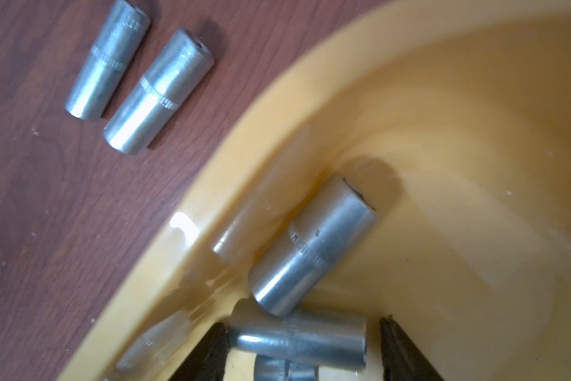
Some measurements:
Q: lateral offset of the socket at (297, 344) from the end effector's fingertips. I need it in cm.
Left 0.5 centimeters.

